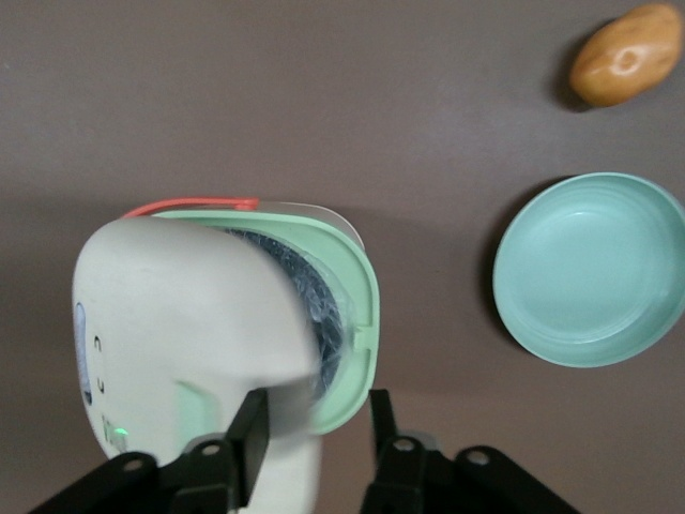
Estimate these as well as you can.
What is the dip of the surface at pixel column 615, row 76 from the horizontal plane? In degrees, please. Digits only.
22
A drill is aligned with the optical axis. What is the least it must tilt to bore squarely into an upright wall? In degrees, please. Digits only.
78
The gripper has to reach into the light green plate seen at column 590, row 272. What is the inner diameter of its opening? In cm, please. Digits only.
19
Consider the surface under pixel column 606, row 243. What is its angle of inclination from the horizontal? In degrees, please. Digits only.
1
